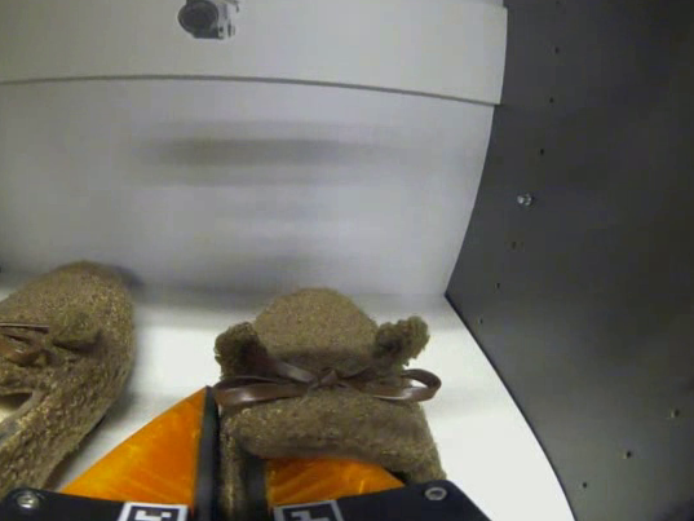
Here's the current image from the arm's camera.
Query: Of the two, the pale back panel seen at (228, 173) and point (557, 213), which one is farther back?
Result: pale back panel seen at (228, 173)
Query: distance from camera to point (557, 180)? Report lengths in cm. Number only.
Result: 19.2
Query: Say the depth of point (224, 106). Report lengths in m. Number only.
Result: 0.205
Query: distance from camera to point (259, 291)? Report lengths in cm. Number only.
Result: 27.5
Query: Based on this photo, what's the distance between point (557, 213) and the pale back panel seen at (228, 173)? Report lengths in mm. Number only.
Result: 180
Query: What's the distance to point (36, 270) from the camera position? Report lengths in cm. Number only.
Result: 23.5
